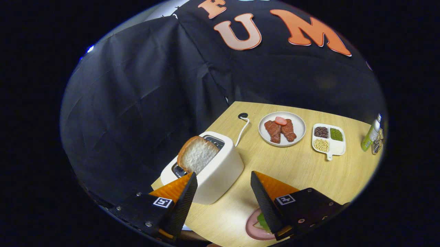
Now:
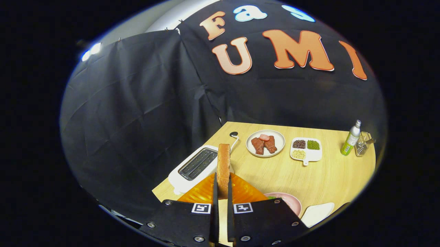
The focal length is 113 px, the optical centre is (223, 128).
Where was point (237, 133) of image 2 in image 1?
[247, 114]
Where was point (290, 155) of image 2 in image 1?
[312, 145]
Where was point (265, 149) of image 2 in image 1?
[282, 135]
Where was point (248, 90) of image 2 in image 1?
[258, 67]
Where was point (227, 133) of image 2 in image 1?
[234, 115]
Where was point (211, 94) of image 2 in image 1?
[216, 72]
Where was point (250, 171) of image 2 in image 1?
[264, 164]
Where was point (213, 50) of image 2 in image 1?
[215, 28]
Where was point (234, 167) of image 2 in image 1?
[245, 158]
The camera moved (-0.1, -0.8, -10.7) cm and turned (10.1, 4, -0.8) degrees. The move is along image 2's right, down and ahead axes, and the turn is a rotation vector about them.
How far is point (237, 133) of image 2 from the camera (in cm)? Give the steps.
In image 1: (247, 114)
Lens distortion: small
With the camera's turn undone = (247, 114) rotated by (-10.1, -4, 0.8) degrees = (239, 134)
Shift in x = 239 - 237 = 2 px, too small to triangulate
Depth ≈ 70.5 cm
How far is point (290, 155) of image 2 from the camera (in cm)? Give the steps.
In image 1: (312, 145)
Lens distortion: too large to triangulate
Depth ≈ 42.4 cm
